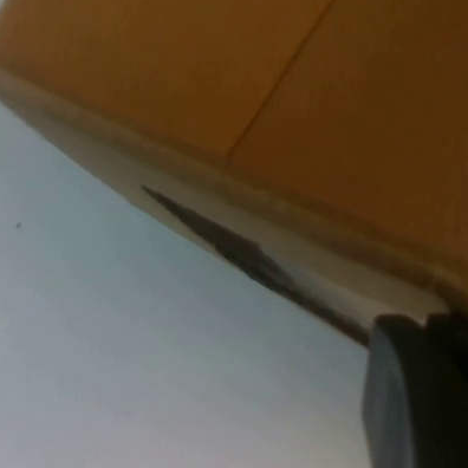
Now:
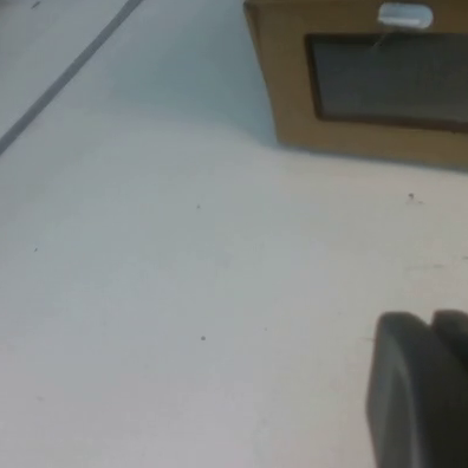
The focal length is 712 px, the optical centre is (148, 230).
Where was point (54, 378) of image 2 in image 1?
out of view
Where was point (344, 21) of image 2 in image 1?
out of view
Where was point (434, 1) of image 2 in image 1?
out of view
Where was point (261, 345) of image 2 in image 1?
out of view
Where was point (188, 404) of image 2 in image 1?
out of view
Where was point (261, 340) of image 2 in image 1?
out of view
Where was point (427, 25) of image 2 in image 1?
out of view
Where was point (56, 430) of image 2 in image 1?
out of view
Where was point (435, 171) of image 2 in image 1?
out of view
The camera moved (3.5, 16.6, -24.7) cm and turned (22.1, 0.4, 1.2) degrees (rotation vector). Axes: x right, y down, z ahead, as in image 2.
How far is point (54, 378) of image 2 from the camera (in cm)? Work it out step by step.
In image 1: out of view, so can't triangulate
Estimated depth ≈ 50.9 cm
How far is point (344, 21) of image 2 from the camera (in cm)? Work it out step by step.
In image 1: out of view, so can't triangulate
Estimated depth ≈ 47.7 cm
